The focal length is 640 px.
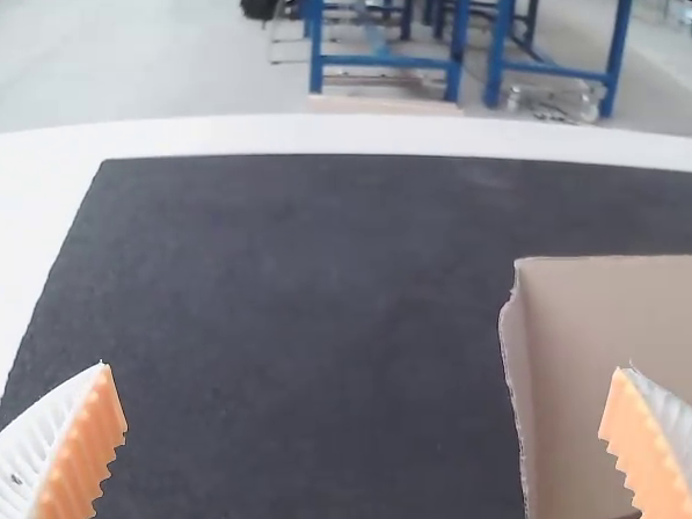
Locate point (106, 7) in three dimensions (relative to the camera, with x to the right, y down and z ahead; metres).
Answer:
(-2.215, -2.322, 5.021)

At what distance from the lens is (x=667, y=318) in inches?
11.18

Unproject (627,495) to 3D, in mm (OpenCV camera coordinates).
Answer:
(132, 111, 258)

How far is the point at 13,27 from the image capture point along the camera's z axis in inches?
185.69

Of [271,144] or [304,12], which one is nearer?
[271,144]

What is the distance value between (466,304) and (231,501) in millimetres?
264

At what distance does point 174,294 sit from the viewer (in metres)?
0.518

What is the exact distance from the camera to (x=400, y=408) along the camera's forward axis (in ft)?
1.403

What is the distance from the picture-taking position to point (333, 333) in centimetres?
48.9

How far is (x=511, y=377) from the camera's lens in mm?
196

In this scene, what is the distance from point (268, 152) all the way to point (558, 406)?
21.97 inches

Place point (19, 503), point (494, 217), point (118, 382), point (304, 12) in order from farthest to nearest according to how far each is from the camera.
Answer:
point (304, 12)
point (494, 217)
point (118, 382)
point (19, 503)

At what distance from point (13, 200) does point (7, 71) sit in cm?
371.1

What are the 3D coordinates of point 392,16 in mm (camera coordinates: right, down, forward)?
(328, -1788, 4393)

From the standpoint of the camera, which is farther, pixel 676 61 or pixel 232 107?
pixel 676 61

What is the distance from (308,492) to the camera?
366 millimetres

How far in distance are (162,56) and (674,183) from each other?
136.20 inches

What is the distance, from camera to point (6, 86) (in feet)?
10.812

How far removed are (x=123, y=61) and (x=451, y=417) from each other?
12.079 feet

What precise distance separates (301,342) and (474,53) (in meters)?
3.523

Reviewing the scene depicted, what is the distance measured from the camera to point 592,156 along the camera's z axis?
807mm

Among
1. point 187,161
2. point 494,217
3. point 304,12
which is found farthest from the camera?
point 304,12

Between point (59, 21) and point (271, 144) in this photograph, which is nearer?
point (271, 144)
